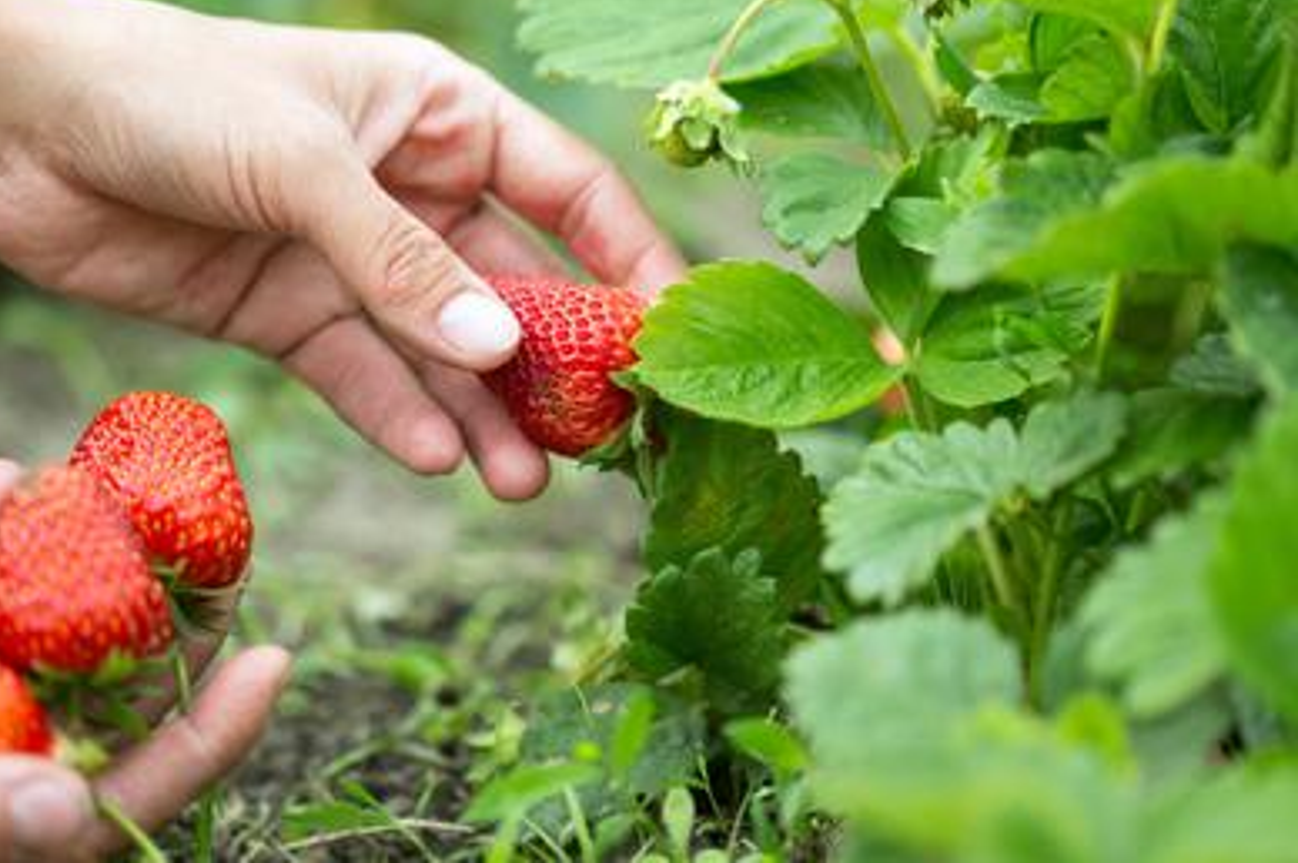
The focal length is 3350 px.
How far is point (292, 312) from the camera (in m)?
0.967
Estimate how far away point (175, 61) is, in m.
0.894
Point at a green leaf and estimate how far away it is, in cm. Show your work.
Position in the image: (955, 490)
Opposite edges: (824, 556), (1122, 403)
Span in pixels = sqrt((1122 - 824)^2 + (556 - 403)^2) = 335 px
Actual span: about 7.0 cm
Distance = focal length * actual span / span in pixels = 3350 * 7.0 / 335 = 70.0 cm
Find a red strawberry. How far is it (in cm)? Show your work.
Position in the image: (65, 580)
Opposite edges: (25, 486), (102, 660)
Span in pixels = sqrt((102 - 25)^2 + (660 - 486)^2) = 190 px
Actual span: about 4.1 cm
Distance = focal length * actual span / span in pixels = 3350 * 4.1 / 190 = 72.3 cm
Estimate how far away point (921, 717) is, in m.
0.637
